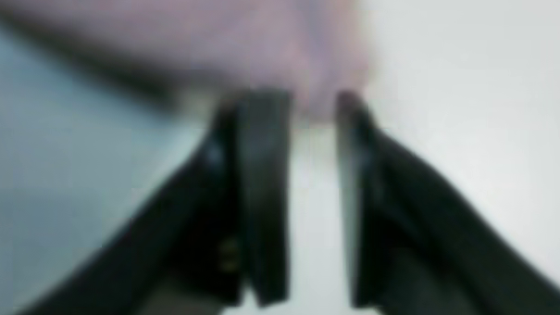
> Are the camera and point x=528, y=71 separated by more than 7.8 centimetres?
yes
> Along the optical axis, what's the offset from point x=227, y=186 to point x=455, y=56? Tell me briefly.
Something like 9.1 centimetres.
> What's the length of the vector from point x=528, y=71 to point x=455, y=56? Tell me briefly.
My estimate is 3.0 centimetres.
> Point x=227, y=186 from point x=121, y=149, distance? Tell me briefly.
Estimated: 9.0 centimetres.
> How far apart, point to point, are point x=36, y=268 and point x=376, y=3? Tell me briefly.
Looks like 14.8 centimetres.
